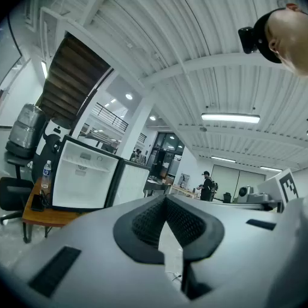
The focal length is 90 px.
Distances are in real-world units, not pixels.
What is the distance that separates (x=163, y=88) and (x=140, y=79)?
559 millimetres

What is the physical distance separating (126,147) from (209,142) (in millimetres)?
3088

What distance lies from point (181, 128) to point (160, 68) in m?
2.048

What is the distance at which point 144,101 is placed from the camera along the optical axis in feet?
6.076

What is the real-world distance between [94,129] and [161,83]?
4.911 m

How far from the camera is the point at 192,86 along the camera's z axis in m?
1.211

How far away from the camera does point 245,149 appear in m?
2.506

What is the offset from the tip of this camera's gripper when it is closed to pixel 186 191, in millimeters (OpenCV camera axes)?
(1185, 1399, 3078)

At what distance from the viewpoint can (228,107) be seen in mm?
1455

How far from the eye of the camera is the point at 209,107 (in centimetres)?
175.6

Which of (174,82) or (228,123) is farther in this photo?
(228,123)

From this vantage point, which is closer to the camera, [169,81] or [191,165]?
[169,81]

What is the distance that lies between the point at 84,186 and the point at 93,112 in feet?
18.137

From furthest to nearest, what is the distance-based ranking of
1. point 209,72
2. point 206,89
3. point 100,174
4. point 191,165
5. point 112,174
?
point 191,165, point 206,89, point 209,72, point 100,174, point 112,174

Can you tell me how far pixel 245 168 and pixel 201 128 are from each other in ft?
14.053

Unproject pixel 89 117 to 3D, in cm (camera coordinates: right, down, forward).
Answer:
(-373.9, -208.0, 449.9)

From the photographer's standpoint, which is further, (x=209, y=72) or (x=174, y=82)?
(x=174, y=82)

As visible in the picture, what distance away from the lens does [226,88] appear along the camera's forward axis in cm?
110.8

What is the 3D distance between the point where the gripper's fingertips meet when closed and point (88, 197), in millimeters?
921

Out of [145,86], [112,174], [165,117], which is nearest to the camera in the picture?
[112,174]

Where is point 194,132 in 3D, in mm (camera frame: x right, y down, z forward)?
(1319, -736, 2786)

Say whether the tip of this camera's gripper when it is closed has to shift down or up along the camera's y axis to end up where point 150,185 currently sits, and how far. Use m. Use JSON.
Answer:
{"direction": "down", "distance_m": 0.710}

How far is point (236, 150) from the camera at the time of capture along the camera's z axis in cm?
292.8

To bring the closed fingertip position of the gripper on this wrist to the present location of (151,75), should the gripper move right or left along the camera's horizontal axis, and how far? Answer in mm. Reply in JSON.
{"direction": "left", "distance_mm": 98}

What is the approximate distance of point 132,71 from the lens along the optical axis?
1.364 metres

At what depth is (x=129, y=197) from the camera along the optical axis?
803 millimetres

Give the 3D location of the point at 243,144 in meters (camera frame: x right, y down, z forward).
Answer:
(3.156, -0.330, 2.343)
